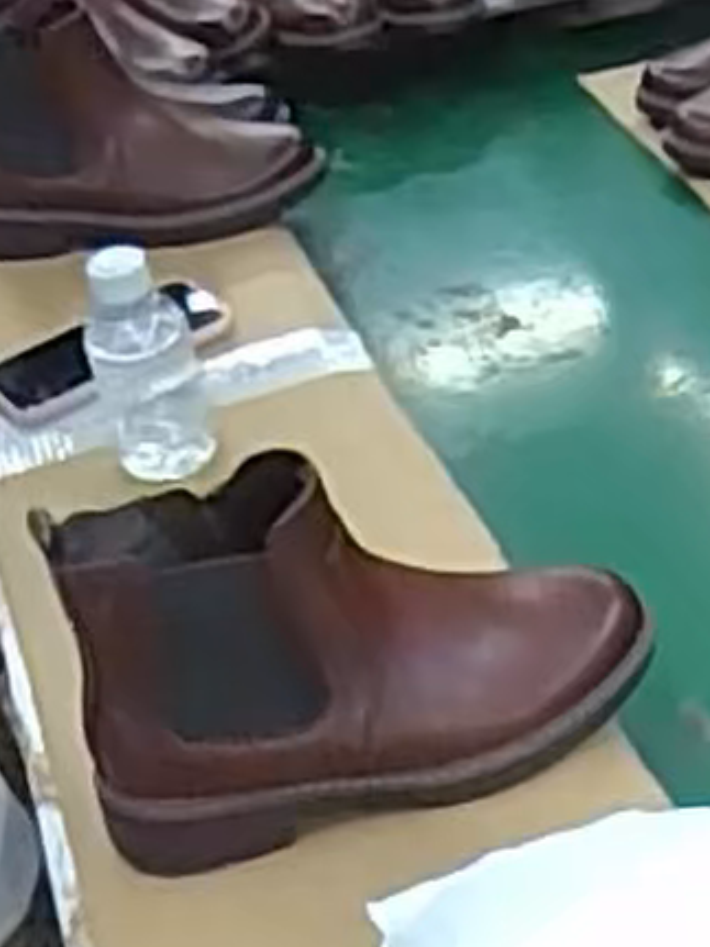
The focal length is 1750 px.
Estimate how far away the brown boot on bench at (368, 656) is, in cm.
77.3
